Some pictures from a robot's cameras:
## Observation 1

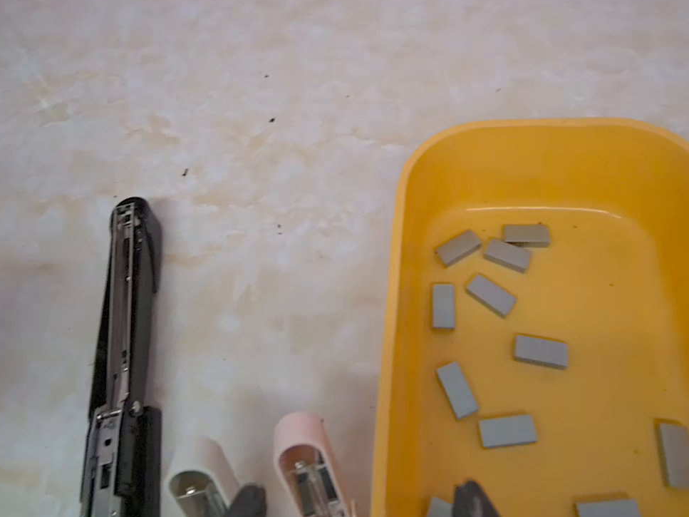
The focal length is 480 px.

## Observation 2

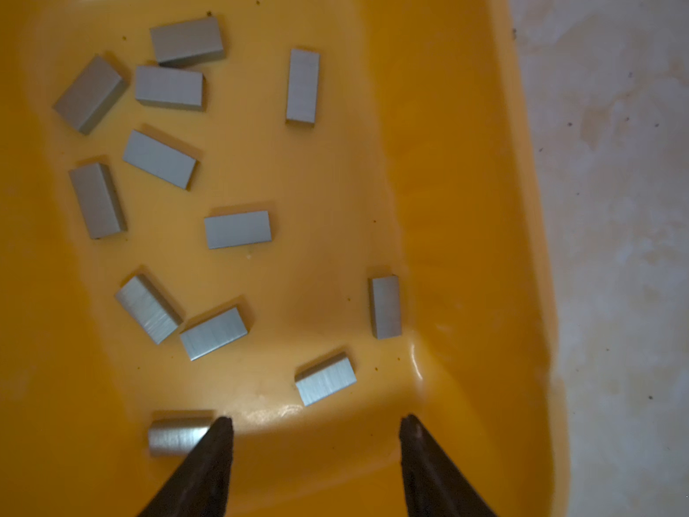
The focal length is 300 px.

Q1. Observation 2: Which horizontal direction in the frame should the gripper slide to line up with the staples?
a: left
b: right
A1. a: left

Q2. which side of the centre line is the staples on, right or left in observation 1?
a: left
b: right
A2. b: right

